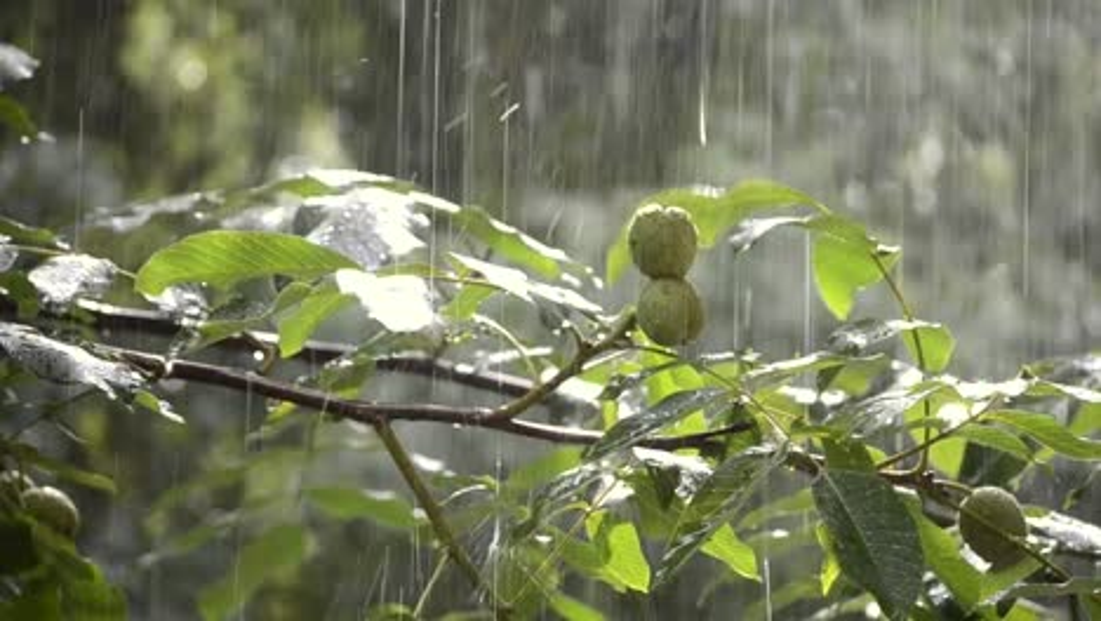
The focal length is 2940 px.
Q1. Tell me how far it is between point (22, 283) and the cluster of walnuts at (666, 274).
[1] 0.67 m [2] 0.37 m
A1. 2

Q2. How far does the leaf stem at (916, 354) lie from the point of view of this shot?
[1] 1.73 m [2] 2.93 m [3] 1.02 m
A2. 1

Q3. Is the gap between the camera and the green leaf at (236, 259) smaller than 0.7 m?
[1] No [2] Yes
A3. 1

